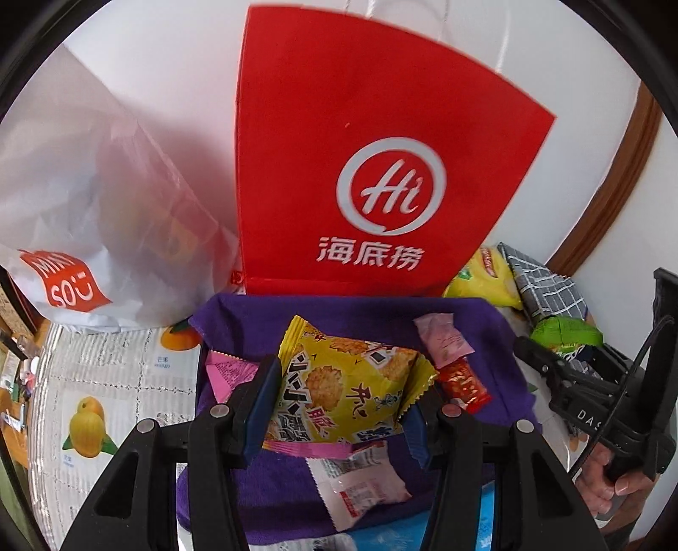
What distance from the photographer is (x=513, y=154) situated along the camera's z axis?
0.487ft

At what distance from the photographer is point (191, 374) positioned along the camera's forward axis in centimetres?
21.0

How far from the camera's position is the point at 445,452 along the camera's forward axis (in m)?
0.063

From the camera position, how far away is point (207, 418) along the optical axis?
2.75 inches

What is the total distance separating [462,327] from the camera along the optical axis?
299mm

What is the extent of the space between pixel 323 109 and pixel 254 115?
0.041 m

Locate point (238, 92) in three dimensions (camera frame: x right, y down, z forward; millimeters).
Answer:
(-55, -117, 109)

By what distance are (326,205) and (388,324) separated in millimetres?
157

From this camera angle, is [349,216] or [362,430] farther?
[349,216]

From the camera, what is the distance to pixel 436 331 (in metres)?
0.275

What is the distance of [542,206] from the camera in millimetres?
359

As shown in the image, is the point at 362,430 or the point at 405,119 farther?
the point at 405,119

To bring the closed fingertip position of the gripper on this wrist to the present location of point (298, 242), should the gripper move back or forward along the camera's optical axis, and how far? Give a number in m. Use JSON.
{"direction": "forward", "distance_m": 0.080}

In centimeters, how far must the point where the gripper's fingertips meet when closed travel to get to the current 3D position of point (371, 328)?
15.5

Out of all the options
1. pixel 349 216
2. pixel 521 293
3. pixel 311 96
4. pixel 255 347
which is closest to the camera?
pixel 311 96

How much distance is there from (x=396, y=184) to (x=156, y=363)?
10.51 inches

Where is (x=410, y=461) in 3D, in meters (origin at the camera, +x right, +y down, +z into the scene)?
(0.070, 0.153, 0.196)

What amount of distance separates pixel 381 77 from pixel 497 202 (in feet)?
0.484

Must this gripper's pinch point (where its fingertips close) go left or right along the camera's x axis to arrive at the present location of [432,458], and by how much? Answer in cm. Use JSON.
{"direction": "right", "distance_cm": 3.0}

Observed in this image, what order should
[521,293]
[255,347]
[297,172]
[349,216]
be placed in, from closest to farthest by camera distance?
[297,172] → [349,216] → [255,347] → [521,293]

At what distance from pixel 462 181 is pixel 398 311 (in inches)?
6.14

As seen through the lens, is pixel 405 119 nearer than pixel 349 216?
Yes

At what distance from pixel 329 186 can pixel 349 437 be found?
155 mm

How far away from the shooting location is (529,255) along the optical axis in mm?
465

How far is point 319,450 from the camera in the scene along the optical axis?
0.154 metres

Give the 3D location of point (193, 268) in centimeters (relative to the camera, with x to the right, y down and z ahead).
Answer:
(-12.7, -2.3, 20.9)

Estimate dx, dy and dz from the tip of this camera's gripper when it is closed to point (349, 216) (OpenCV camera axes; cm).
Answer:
(1.2, -9.5, 6.4)
